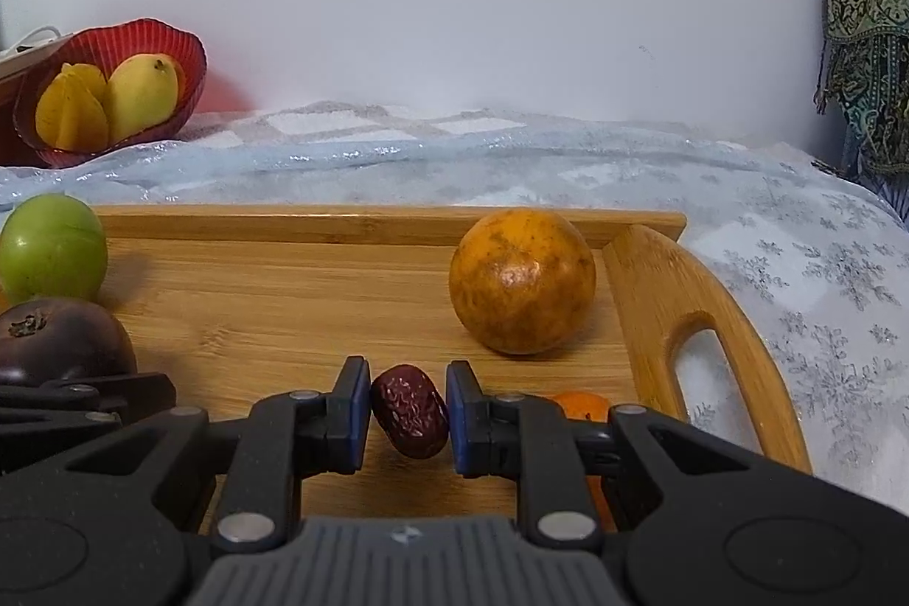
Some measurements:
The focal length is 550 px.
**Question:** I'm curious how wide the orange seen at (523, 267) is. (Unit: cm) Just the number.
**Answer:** 5.1

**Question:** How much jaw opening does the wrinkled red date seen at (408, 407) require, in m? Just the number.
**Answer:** 0.016

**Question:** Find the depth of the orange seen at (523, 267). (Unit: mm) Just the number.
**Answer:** 178

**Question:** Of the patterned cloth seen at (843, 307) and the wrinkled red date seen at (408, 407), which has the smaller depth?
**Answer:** wrinkled red date

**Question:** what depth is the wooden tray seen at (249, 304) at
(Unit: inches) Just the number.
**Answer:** 9.3

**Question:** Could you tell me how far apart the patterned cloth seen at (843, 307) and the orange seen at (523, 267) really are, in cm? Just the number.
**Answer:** 19.5

